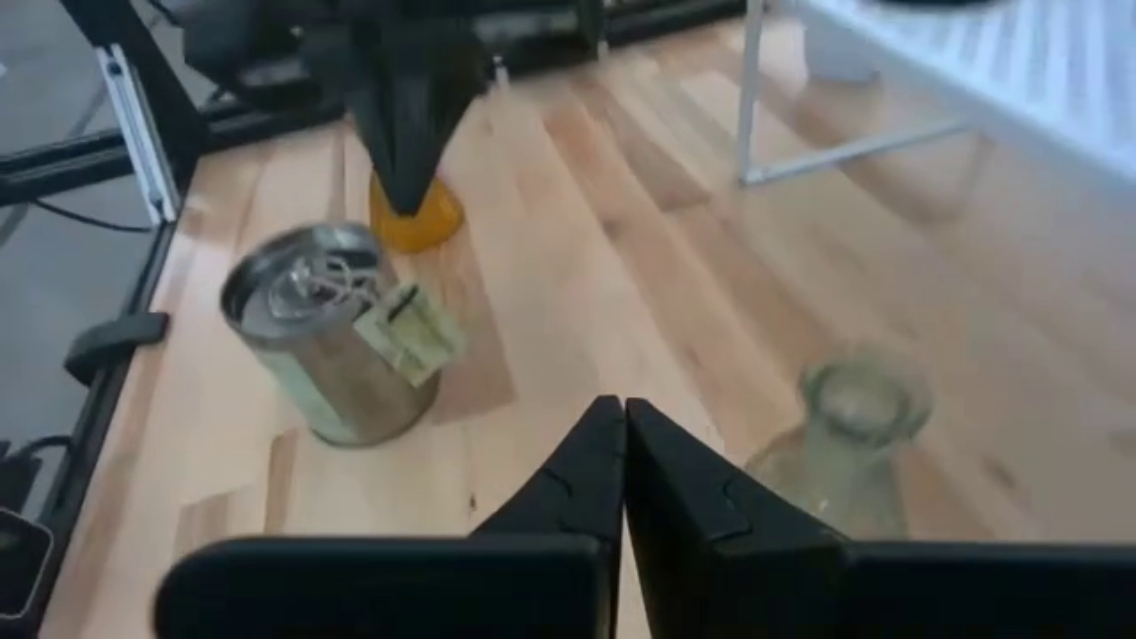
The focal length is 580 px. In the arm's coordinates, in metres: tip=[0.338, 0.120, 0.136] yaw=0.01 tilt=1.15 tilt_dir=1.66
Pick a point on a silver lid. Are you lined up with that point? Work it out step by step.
Silver lid: at (302, 284)
Where the gripper would land if lowered vertically: below the picture
Error right in the picture ≈ -0.141 m
Error up in the picture ≈ 0.126 m
Picture right, in the arm's axes = (cos(yaw), sin(yaw)) = (cos(0.01), sin(0.01)) = (1.000, 0.010)
Picture up, in the arm's axes = (-sin(yaw), cos(yaw)) = (-0.010, 1.000)
Move = error right × picture right + error up × picture up = -0.141 × (1.000, 0.010) + 0.126 × (-0.010, 1.000) = (-0.142, 0.125) m
Goal = tip + move = (0.338, 0.120) + (-0.142, 0.125) = (0.196, 0.245) m
Length of the move = √((-0.142)² + 0.125²) = 0.189 m
Lined up (within 0.02 m)? 0.189 ≥ 0.02, so no
